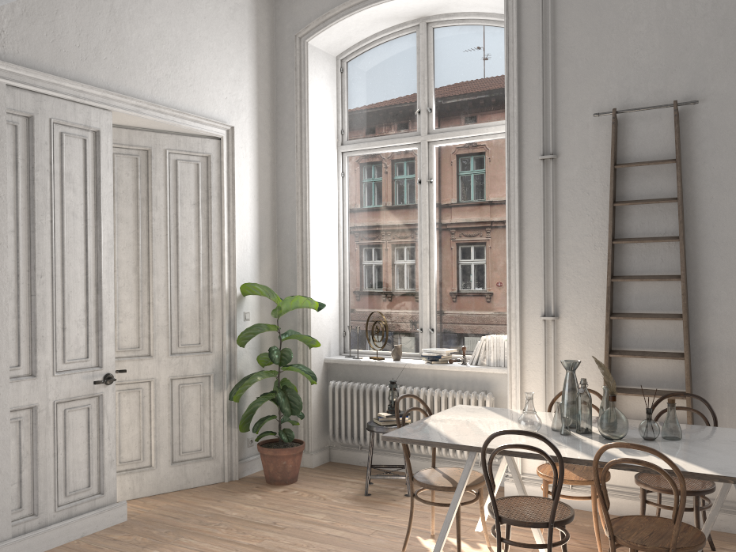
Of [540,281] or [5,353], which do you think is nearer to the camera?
[5,353]

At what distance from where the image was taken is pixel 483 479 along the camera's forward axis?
416 centimetres

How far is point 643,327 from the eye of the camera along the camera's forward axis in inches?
188

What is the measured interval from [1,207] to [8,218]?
0.10 meters

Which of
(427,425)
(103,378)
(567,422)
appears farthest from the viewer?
(103,378)

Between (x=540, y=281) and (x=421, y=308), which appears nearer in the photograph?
(x=540, y=281)

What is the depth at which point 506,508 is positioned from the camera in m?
3.65

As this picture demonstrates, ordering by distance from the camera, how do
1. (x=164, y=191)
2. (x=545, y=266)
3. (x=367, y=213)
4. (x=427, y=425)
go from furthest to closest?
(x=367, y=213)
(x=164, y=191)
(x=545, y=266)
(x=427, y=425)

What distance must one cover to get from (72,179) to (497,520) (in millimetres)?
3329

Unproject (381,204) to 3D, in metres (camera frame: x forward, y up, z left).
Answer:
(6.38, 0.65, -0.13)

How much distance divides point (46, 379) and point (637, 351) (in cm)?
385

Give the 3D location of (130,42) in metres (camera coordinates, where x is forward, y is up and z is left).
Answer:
(4.92, 1.64, 1.67)

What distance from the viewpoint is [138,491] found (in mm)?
5281

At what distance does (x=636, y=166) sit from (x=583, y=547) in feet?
8.24

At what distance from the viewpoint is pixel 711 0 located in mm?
4582

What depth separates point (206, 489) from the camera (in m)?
5.50

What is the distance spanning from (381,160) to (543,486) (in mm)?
3284

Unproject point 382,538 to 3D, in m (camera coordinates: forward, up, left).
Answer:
(4.43, -1.67, -0.09)

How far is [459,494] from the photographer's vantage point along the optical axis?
3.81 m

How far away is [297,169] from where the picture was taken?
6.18m

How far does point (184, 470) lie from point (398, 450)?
1.75 m

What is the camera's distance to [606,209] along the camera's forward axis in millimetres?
4902
